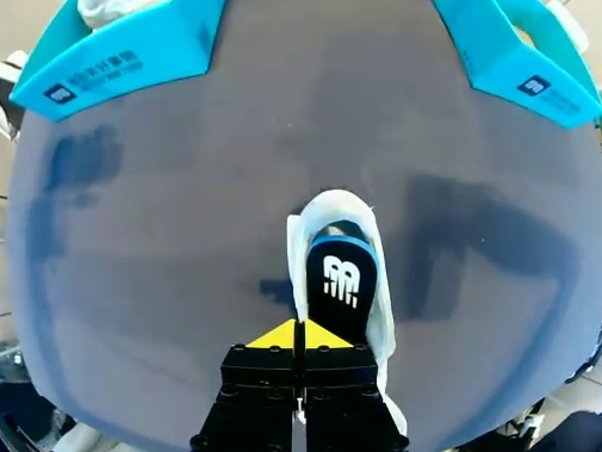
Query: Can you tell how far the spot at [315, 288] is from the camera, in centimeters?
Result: about 19.1 centimeters
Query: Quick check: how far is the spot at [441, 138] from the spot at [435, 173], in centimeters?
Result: about 5.3 centimeters
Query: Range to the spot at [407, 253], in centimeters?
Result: about 28.0 centimeters
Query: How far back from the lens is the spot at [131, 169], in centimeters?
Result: about 28.1 centimeters
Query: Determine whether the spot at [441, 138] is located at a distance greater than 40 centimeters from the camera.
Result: no
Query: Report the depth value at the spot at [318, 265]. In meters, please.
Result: about 0.186 meters
